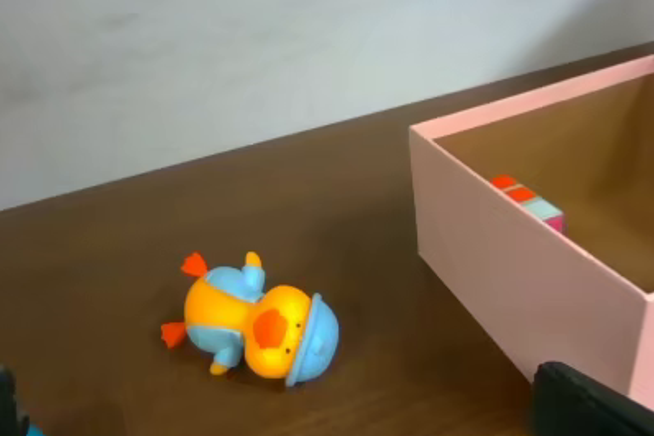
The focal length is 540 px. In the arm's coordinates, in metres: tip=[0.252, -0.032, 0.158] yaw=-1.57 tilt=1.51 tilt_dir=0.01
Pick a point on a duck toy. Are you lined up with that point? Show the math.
Duck toy: pixel (273, 326)
Going straight down, the gripper lands: below the picture
Error right in the picture ≈ -0.028 m
Error up in the picture ≈ 0.154 m
Picture right, in the arm's axes = (cos(yaw), sin(yaw)) = (cos(-1.57), sin(-1.57)) = (0.001, -1.000)
Picture up, in the arm's axes = (-sin(yaw), cos(yaw)) = (1.000, 0.001)
Move = error right · picture right + error up · picture up = -0.028 · (0.001, -1.000) + 0.154 · (1.000, 0.001) = (0.154, 0.028) m
Goal = tip + move = (0.252, -0.032) + (0.154, 0.028) = (0.406, -0.004) m
Length of the move = √(0.154² + 0.028²) = 0.157 m
Lined up (within 0.02 m)? 0.157 ≥ 0.02, so no
